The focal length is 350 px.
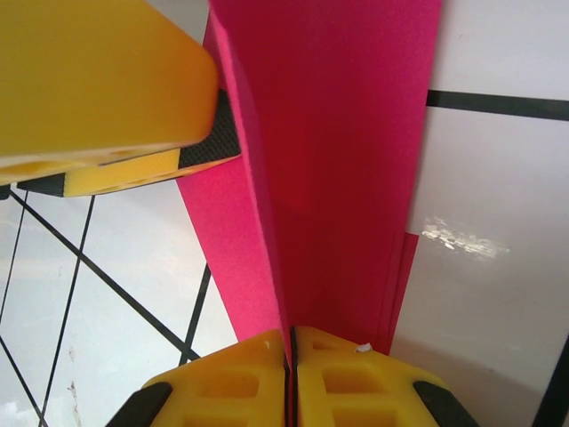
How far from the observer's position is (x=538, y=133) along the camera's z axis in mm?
71

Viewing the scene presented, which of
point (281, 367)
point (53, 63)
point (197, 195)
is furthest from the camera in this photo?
point (197, 195)

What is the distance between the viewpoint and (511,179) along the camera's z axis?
2.88 inches

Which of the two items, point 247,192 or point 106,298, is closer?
point 247,192

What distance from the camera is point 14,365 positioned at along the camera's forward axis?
0.236 m

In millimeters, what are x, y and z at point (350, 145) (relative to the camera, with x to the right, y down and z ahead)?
(17, -19, 92)

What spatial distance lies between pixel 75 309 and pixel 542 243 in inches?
8.17

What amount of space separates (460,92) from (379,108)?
0.019 metres

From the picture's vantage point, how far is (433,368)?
79 millimetres

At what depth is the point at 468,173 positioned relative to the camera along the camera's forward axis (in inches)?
3.08

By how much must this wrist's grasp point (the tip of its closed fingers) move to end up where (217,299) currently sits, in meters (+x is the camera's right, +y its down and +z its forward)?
(-0.026, -0.006, 0.030)

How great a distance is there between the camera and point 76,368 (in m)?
0.181

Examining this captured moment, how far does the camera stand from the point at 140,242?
0.155 meters

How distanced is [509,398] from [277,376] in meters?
0.047

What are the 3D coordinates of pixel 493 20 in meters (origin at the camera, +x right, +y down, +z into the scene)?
(0.047, -0.044, 0.078)

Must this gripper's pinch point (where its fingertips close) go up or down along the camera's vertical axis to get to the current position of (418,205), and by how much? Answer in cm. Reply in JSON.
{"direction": "up", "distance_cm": 3.7}

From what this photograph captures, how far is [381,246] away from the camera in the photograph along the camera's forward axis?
0.285 ft

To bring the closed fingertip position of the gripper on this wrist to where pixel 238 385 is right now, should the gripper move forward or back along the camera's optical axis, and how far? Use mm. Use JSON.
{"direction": "back", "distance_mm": 21}

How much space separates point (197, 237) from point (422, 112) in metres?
0.088

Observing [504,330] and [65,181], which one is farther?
[65,181]

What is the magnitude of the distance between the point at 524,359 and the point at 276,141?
0.079m

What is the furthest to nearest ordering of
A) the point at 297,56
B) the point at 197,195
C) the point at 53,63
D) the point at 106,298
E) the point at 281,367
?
1. the point at 106,298
2. the point at 197,195
3. the point at 297,56
4. the point at 281,367
5. the point at 53,63

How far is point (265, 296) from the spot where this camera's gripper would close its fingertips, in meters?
0.019

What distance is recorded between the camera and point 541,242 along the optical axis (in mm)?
69

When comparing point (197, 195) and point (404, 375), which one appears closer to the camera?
point (404, 375)

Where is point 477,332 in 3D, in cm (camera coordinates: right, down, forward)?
(4.1, 2.5, 7.5)
